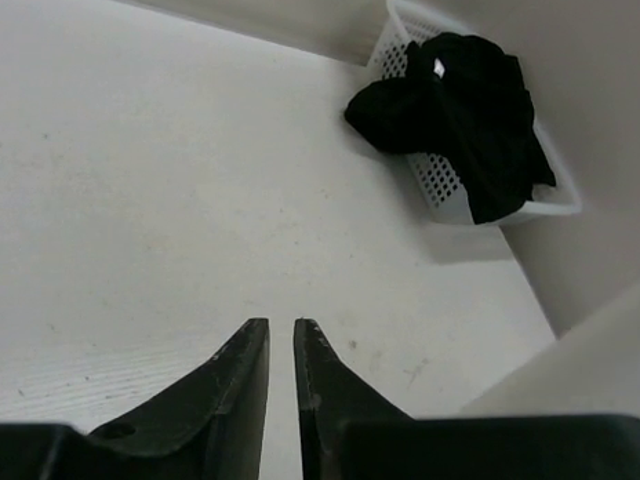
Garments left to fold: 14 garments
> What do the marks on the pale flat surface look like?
The surface has small dark specks and smudges scattered across it.
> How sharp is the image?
The image is somewhat soft and grainy rather than crisp.
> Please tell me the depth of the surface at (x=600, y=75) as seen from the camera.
78.3cm
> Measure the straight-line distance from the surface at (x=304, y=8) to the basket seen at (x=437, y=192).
30.7cm
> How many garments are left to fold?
There are 14 garments left to fold.
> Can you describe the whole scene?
A white perforated plastic basket with black fabric draped over it sits on a pale surface, in a corner between light walls. Two dark gripper fingers reach in from the bottom of the view, and the surface between them and the basket is mostly empty.
